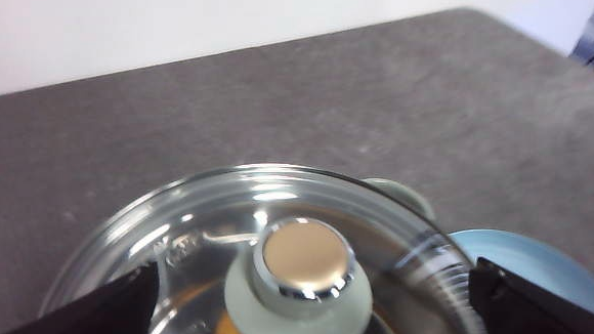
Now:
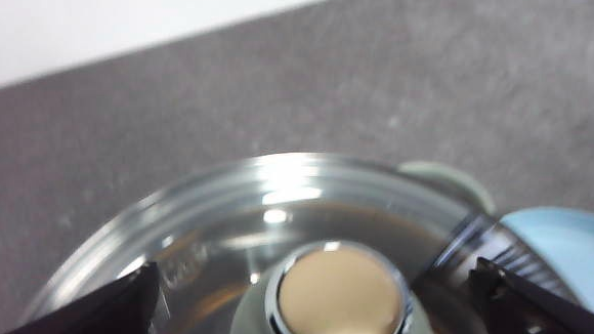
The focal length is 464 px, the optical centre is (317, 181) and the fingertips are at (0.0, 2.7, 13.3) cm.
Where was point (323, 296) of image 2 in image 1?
[295, 253]
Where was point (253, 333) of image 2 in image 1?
[242, 287]
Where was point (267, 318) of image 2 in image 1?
[256, 268]
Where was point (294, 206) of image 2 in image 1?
[273, 205]
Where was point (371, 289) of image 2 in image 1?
[329, 249]
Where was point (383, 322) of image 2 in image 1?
[336, 269]
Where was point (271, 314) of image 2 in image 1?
[259, 263]
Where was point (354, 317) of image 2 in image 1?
[317, 266]
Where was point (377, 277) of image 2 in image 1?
[334, 242]
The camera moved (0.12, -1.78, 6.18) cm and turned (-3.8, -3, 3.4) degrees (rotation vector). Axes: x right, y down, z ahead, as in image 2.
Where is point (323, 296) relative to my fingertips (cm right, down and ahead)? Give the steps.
Same point in image 1: (295, 253)
Lens distortion: small
With the camera's turn undone = (295, 253) rotated by (3.8, 3, -3.4) degrees = (323, 222)
Disparity in y = 222 - 296 = -74 px
Pixels from centre = 222 - 181 = 41 px
Depth = (focal length * move down - pixels from centre * move ahead) / disparity = (464 * (-1.78) - 41 * 6.18) / (-74) = (-825.92 - 253.38) / (-74) = -1079.3 / (-74) = 14.6 cm
Right of the camera = (x - centre x) * depth / focal length = (323 - 317) * 14.6 / 464 = 0.2 cm
Down from the camera = (y - centre y) * depth / focal length = (296 - 181) * 14.6 / 464 = 3.6 cm
From the fingertips = (right, down, depth) - fingertips = (0.2, 3.6, 14.6) - (0.0, 2.7, 13.3) = (0.2, 0.9, 1.3) cm
Between the fingers? maybe
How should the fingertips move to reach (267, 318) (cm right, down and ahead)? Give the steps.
Same point in image 1: (256, 268)
Lens distortion: small
With the camera's turn undone = (256, 268) rotated by (3.8, 3, -3.4) degrees = (285, 239)
Disparity in y = 239 - 318 = -79 px
Pixels from centre = 239 - 181 = 58 px
Depth = (focal length * move down - pixels from centre * move ahead) / disparity = (464 * (-1.78) - 58 * 6.18) / (-79) = (-825.92 - 358.44) / (-79) = -1184.36 / (-79) = 15.0 cm
Right of the camera = (x - centre x) * depth / focal length = (267 - 317) * 15.0 / 464 = -1.6 cm
Down from the camera = (y - centre y) * depth / focal length = (318 - 181) * 15.0 / 464 = 4.4 cm
From the fingertips = (right, down, depth) - fingertips = (-1.6, 4.4, 15.0) - (0.0, 2.7, 13.3) = (-1.6, 1.7, 1.7) cm
Between the fingers? no
